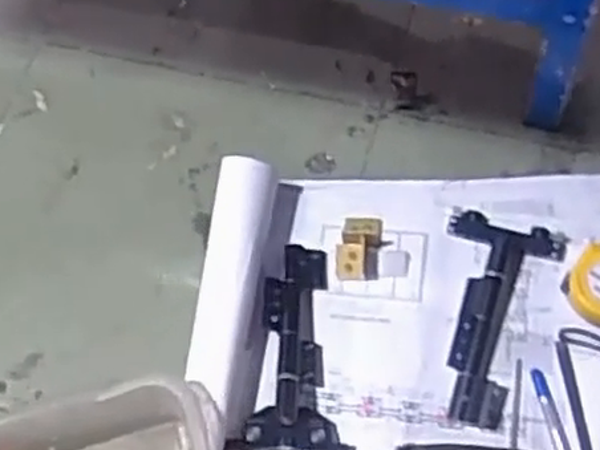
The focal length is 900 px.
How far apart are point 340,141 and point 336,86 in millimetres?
66

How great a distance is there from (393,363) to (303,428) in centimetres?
10.3

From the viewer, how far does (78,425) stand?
31.01 inches

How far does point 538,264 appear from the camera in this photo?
2.764ft

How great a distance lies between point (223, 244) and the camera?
0.856 metres

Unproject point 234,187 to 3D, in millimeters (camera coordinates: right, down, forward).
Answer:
(-62, -35, 852)

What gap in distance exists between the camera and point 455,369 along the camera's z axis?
78.9 centimetres

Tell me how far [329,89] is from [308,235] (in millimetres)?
176

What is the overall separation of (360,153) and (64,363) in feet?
1.174

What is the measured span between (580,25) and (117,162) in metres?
0.478

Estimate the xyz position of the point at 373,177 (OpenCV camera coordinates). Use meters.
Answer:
(0.075, -0.048, 0.909)

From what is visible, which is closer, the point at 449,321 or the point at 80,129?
the point at 449,321

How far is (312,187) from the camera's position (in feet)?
2.955

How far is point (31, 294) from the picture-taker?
0.891m

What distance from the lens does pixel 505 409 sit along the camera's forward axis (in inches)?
30.95

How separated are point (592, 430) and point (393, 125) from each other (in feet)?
1.171

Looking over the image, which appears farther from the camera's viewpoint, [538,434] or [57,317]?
[57,317]

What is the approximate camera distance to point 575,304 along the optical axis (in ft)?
2.662

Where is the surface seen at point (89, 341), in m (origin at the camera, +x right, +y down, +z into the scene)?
(-0.203, 0.113, 0.869)

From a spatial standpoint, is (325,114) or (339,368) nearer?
(339,368)

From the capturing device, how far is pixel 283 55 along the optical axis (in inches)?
38.44
